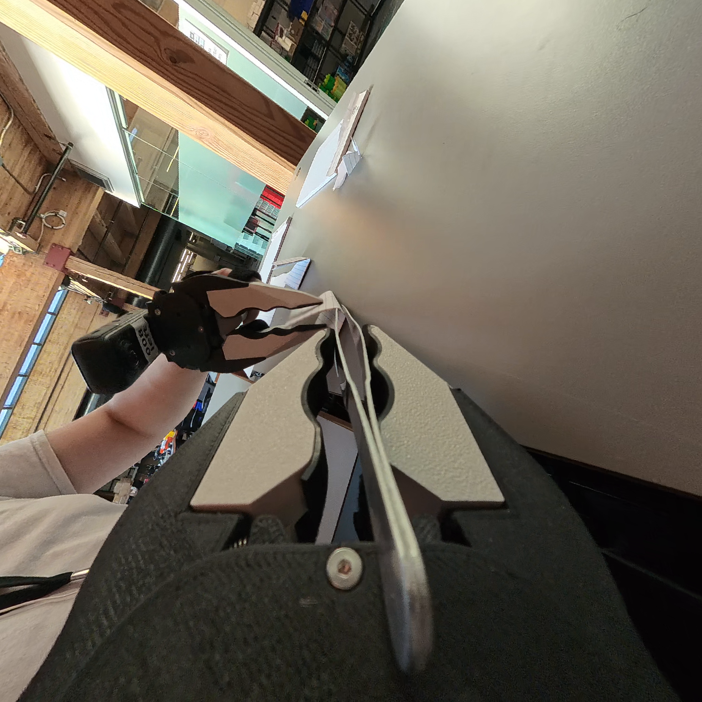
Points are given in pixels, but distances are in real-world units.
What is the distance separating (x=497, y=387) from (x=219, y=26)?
2919 mm

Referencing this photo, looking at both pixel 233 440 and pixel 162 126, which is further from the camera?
pixel 162 126

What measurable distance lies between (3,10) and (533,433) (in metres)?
1.44

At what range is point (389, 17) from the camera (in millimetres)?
5016

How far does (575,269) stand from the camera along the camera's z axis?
11.0 centimetres

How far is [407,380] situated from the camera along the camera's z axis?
9.9 centimetres

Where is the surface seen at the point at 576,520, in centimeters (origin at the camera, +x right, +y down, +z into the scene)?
(4.5, 3.4, 6.0)

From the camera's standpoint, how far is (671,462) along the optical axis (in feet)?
0.24

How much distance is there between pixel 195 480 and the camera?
6.8 centimetres

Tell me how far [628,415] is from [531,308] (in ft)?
0.16

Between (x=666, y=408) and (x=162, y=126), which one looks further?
(x=162, y=126)

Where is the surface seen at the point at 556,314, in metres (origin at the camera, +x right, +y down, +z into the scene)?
(0.074, -0.013, 0.110)

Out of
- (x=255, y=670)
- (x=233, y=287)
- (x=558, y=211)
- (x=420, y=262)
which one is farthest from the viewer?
(x=233, y=287)

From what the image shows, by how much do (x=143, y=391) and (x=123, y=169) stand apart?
5036 mm

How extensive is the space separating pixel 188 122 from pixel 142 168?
399.8 cm

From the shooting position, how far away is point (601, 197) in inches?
4.36

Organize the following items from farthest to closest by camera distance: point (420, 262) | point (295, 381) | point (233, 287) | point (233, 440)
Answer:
point (233, 287), point (420, 262), point (295, 381), point (233, 440)

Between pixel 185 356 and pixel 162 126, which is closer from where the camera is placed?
pixel 185 356

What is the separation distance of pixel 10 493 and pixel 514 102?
0.60 meters

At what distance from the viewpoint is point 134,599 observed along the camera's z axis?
49mm

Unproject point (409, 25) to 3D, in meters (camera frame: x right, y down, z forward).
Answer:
(0.072, -0.404, 0.387)

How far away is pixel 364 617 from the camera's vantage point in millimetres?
44

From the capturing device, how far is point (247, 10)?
5.08 meters
